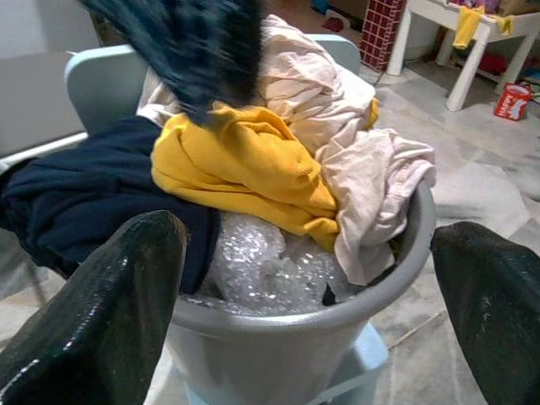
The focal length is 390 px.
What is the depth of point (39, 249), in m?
0.280
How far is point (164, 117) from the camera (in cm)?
41.0
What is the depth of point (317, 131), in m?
0.409
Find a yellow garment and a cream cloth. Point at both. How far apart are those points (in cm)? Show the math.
Yellow garment: pixel (246, 167), depth ≈ 29.4 cm
Cream cloth: pixel (361, 181), depth ≈ 37.4 cm
Difference in the image plane ≈ 10.0 cm
Depth difference = 37.4 - 29.4 = 8.0 cm
Straight-line distance = sqrt(difference in the image plane^2 + depth difference^2) = sqrt(10.0^2 + 8.0^2) = 12.8 cm
